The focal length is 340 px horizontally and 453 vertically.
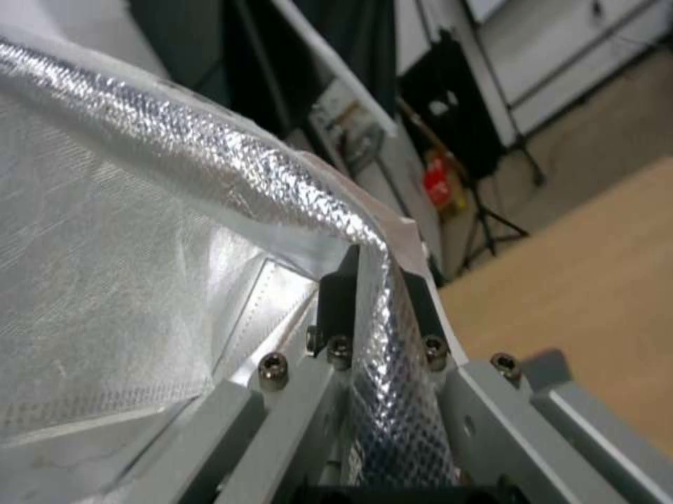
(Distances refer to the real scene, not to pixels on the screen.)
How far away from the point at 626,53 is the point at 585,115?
0.343 m

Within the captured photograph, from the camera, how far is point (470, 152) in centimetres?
247.9

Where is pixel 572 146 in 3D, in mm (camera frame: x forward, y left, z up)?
(2066, -1454, 502)

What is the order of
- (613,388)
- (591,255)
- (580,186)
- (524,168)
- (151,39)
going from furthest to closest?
1. (524,168)
2. (580,186)
3. (151,39)
4. (591,255)
5. (613,388)

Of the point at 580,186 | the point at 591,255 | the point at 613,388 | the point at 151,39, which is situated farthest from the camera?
the point at 580,186

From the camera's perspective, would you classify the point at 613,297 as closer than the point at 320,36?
Yes

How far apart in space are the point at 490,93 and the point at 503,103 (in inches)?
8.91

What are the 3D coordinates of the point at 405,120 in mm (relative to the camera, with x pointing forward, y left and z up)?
(2473, -508, 739)

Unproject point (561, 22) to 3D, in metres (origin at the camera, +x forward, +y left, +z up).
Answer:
(2.103, -1.419, 1.097)

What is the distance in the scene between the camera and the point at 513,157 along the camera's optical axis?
2.463 meters

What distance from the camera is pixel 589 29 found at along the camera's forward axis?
2.089 meters

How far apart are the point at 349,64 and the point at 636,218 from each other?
0.844 metres

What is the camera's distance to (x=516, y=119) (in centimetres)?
237.3

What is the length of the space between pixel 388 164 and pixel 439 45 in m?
0.780

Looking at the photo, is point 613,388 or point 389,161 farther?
point 389,161

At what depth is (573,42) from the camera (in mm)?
2135

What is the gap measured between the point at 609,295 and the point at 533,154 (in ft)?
7.007

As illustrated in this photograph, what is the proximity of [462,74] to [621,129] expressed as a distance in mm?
926

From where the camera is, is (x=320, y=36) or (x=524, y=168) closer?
(x=320, y=36)

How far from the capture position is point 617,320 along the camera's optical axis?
1.462 feet

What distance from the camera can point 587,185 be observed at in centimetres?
177.0

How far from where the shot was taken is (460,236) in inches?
85.85

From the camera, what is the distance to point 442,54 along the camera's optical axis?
7.315ft
